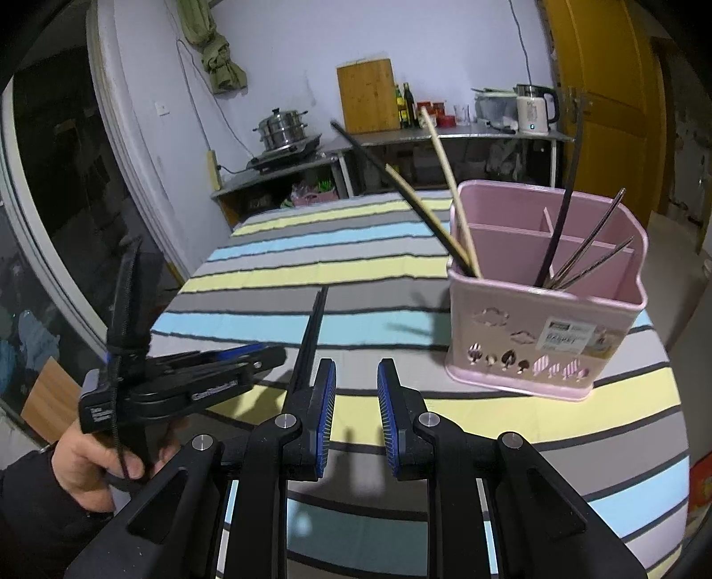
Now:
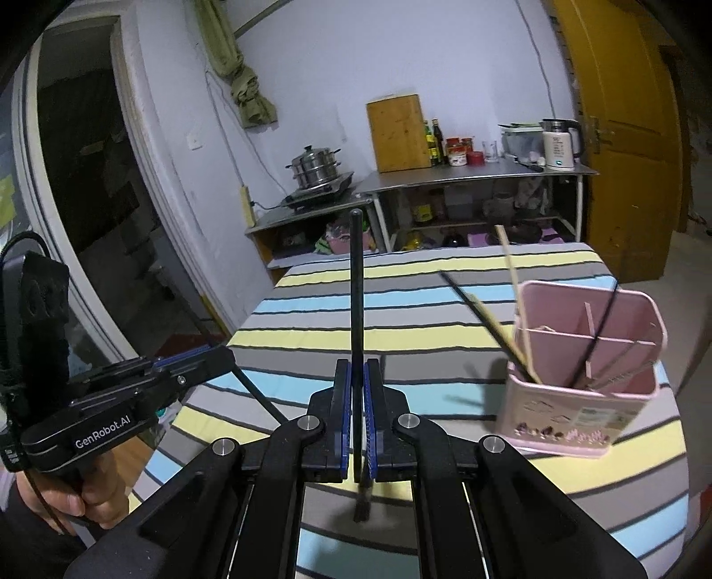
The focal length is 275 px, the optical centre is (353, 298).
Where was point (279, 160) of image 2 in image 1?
[247, 125]
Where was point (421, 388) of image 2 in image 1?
[361, 317]
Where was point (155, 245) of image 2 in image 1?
[124, 217]
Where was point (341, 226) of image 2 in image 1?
[306, 186]
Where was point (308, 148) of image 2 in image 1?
[276, 110]
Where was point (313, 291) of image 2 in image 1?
[264, 236]
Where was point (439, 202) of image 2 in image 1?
[408, 164]
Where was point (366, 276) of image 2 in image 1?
[318, 219]
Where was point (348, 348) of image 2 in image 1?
[291, 284]
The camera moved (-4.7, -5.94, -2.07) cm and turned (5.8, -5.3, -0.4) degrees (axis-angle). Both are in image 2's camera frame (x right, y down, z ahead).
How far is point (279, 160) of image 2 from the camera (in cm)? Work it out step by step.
In image 1: (247, 125)
Lens distortion: too large to triangulate
Depth by eye: about 161.2 cm
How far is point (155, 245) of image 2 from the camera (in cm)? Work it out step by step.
In image 1: (124, 217)
Lens distortion: too large to triangulate
Depth by eye: about 162.8 cm
